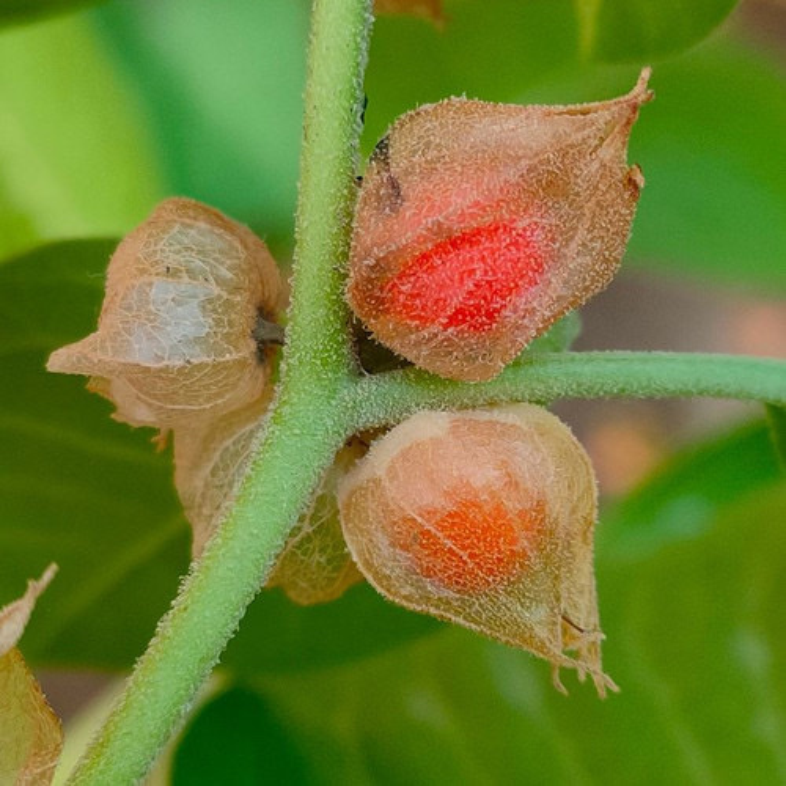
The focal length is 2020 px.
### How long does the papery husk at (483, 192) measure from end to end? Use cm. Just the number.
1.6

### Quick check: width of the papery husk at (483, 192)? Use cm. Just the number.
1.1

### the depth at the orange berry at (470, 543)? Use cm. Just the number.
8.9

